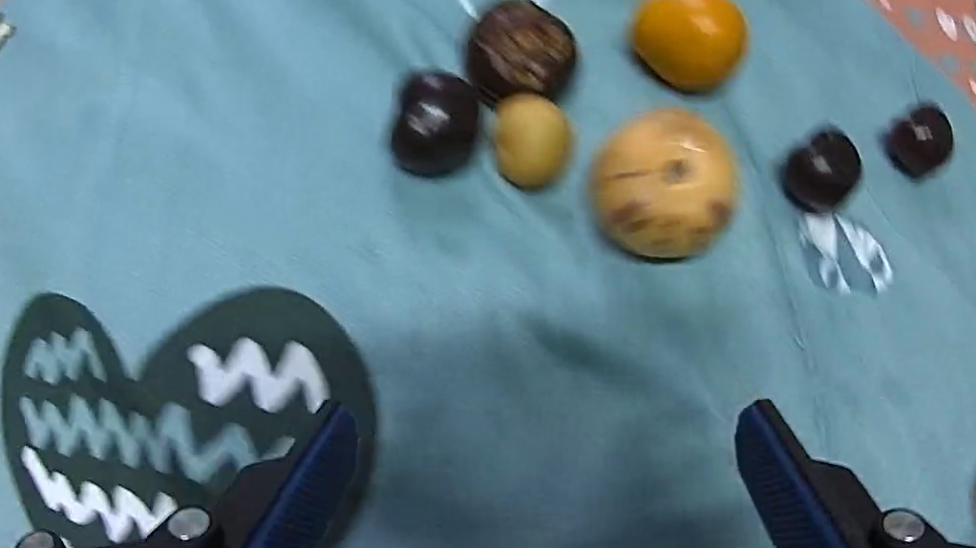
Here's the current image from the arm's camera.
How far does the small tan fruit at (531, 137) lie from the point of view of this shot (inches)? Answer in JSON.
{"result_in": 6.9}
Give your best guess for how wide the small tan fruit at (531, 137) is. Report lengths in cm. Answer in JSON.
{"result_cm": 2.4}
